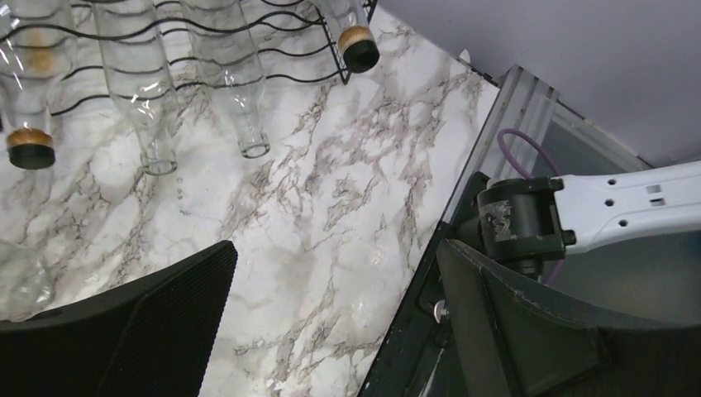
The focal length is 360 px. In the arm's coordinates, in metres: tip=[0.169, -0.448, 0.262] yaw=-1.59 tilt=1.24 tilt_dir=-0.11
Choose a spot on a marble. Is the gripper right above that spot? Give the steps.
Marble: at (325, 208)
Where the gripper would land: (282, 301)
Gap right in the image ≈ 0.042 m
Gap up in the image ≈ 0.103 m
Image right, in the arm's axes = (cos(yaw), sin(yaw)) = (cos(-1.59), sin(-1.59)) = (-0.019, -1.000)
Image up, in the arm's axes = (-sin(yaw), cos(yaw)) = (1.000, -0.019)
Move = gap right × image right + gap up × image up = 0.042 × (-0.019, -1.000) + 0.103 × (1.000, -0.019) = (0.102, -0.044) m
Target = tip + move = (0.169, -0.448) + (0.102, -0.044) = (0.271, -0.492) m
Distance to move = √(0.102² + (-0.044)²) = 0.111 m
Lined up (within 0.02 m)? 0.111 ≥ 0.02, so no
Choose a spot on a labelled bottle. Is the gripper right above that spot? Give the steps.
Labelled bottle: at (354, 55)
Where the gripper would land: (282, 301)
Gap right in the image ≈ 0.029 m
Gap up in the image ≈ 0.170 m
Image right, in the arm's axes = (cos(yaw), sin(yaw)) = (cos(-1.59), sin(-1.59)) = (-0.019, -1.000)
Image up, in the arm's axes = (-sin(yaw), cos(yaw)) = (1.000, -0.019)
Move = gap right × image right + gap up × image up = 0.029 × (-0.019, -1.000) + 0.170 × (1.000, -0.019) = (0.169, -0.032) m
Target = tip + move = (0.169, -0.448) + (0.169, -0.032) = (0.338, -0.480) m
Distance to move = √(0.169² + (-0.032)²) = 0.172 m
Lined up (within 0.02 m)? 0.172 ≥ 0.02, so no
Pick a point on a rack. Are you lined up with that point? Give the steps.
Rack: at (310, 24)
Where the gripper would land: (282, 301)
Gap right in the image ≈ 0.012 m
Gap up in the image ≈ 0.358 m
Image right, in the arm's axes = (cos(yaw), sin(yaw)) = (cos(-1.59), sin(-1.59)) = (-0.019, -1.000)
Image up, in the arm's axes = (-sin(yaw), cos(yaw)) = (1.000, -0.019)
Move = gap right × image right + gap up × image up = 0.012 × (-0.019, -1.000) + 0.358 × (1.000, -0.019) = (0.358, -0.019) m
Target = tip + move = (0.169, -0.448) + (0.358, -0.019) = (0.527, -0.467) m
Distance to move = √(0.358² + (-0.019)²) = 0.359 m
Lined up (within 0.02 m)? 0.359 ≥ 0.02, so no
